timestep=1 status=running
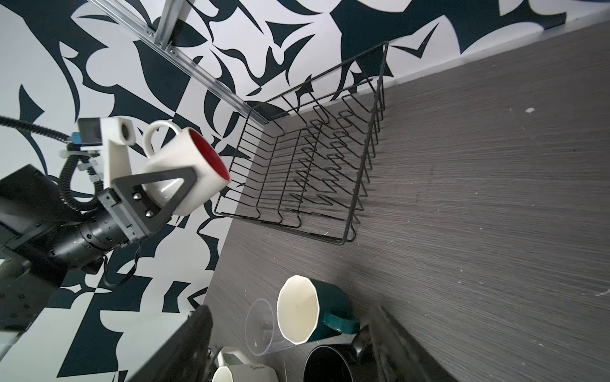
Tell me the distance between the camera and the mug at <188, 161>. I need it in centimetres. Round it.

Close to 25 cm.

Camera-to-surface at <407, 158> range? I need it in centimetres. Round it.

Close to 39 cm.

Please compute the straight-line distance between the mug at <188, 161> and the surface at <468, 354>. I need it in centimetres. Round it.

My estimate is 39 cm.

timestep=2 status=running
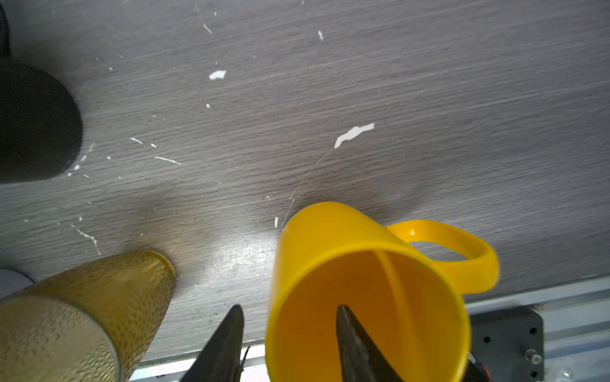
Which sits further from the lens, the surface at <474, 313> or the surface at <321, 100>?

My answer is the surface at <474, 313>.

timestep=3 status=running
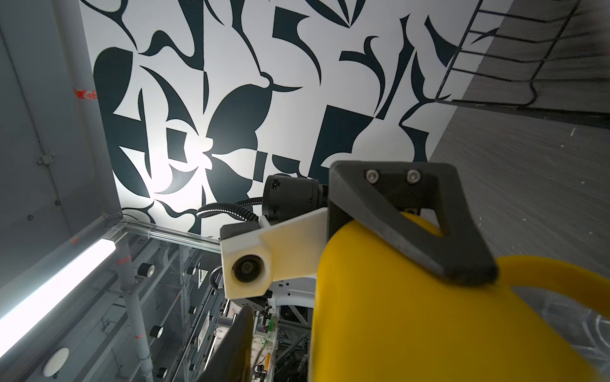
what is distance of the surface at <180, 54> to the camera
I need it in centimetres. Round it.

I'd estimate 53 cm.

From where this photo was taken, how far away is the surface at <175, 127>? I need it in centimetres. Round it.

It's roughly 61 cm from the lens.

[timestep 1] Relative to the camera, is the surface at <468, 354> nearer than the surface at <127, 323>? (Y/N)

Y.

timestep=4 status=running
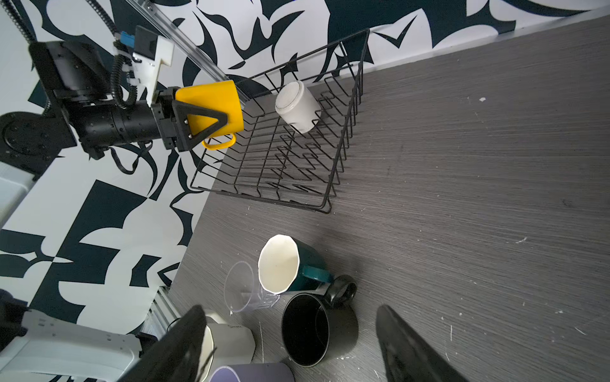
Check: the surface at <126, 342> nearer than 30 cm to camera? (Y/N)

N.

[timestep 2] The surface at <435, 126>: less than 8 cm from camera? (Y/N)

N.

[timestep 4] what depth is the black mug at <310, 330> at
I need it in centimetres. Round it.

I'd estimate 35 cm.

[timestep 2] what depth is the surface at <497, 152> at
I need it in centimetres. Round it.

It's about 17 cm away.

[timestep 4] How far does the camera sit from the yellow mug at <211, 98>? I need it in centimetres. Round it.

Approximately 34 cm.

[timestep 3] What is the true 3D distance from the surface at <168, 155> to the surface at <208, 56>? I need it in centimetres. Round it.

Around 29 cm, point to point.

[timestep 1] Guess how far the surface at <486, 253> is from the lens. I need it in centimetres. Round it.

The depth is 27 cm.

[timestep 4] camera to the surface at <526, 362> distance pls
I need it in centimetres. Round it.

I'd estimate 23 cm.

